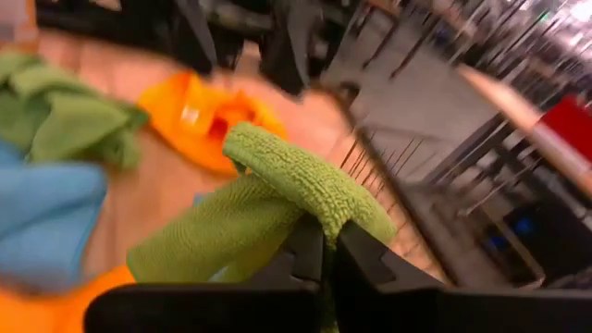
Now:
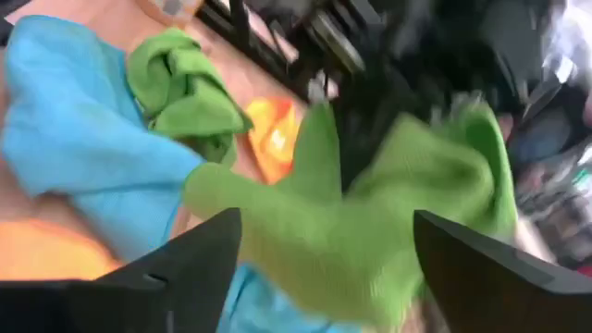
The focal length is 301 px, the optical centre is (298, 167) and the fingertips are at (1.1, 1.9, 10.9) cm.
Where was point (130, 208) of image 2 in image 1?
[33, 244]
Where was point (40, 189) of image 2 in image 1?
out of view
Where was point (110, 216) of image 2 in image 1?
[13, 259]
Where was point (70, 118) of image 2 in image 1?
out of view
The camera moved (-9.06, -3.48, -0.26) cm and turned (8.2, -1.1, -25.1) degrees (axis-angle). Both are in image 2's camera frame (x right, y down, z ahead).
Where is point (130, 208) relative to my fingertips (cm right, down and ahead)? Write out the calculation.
Match in image 1: (33, 244)
Lens distortion: small
Corrected for the turn = (33, 244) rotated by (-8.2, 1.1, 25.1) degrees = (21, 167)
Disparity in x = 21 − 130 = -109 px
Pixels from centre = 21 − 298 = -277 px
Depth = (focal length × move right − pixels from centre × move ahead) ÷ disparity = (301 × (-9.06) − (-277) × (-0.26)) ÷ (-109) = (-2727.06 − 72.02) ÷ (-109) = -2799.08 ÷ (-109) = 25.7 cm
Right of the camera ≈ -14.5 cm
Down from the camera ≈ 3.5 cm
From the fingertips = (right, down, depth) − fingertips = (-14.5, 3.5, 25.7) − (1.1, 1.9, 10.9) = (-15.6, 1.6, 14.8) cm
Would the fingertips close on that exact spot? no
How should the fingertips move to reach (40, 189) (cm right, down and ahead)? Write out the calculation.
Match in image 1: out of view, so can't triangulate
Depth ≈ 21.9 cm
Right of the camera ≈ -19.1 cm
Down from the camera ≈ 1.6 cm
From the fingertips = (right, down, depth) − fingertips = (-19.1, 1.6, 21.9) − (1.1, 1.9, 10.9) = (-20.2, -0.3, 11.0) cm
Would the fingertips close on that exact spot? no
